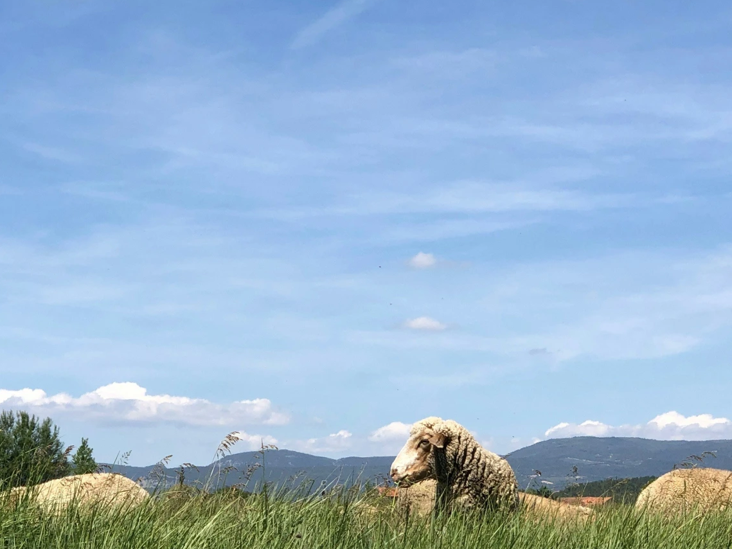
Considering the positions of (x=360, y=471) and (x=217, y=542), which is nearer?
(x=217, y=542)

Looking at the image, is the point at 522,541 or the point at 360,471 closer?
the point at 522,541

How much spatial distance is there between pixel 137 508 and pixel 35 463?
1168mm

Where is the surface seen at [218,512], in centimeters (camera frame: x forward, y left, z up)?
(641, 98, -158)

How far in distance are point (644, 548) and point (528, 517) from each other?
64.1 inches

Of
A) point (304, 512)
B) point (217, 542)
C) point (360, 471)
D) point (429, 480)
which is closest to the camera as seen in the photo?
point (217, 542)

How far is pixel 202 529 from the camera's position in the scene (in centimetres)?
569

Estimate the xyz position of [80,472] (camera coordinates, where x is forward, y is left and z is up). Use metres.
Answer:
(10.99, 3.26, -2.28)

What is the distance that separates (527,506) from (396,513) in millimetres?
1458

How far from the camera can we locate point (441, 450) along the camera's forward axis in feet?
32.7

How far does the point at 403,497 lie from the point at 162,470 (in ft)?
6.99

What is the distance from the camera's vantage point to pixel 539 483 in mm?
11218

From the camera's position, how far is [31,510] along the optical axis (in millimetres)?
6188

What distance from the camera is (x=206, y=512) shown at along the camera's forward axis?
6.79 m

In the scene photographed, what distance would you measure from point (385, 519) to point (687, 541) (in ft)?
6.55

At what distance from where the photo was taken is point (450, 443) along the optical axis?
9.99 m

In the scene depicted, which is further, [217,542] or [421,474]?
[421,474]

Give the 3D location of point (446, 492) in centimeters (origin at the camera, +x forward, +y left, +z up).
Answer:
(989, -81, -221)

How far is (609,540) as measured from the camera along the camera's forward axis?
6.22m

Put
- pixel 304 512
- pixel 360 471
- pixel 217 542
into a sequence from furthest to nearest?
pixel 360 471, pixel 304 512, pixel 217 542

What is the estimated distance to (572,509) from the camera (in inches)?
336

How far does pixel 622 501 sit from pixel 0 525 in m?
5.77

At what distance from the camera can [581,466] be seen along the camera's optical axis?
1060 cm
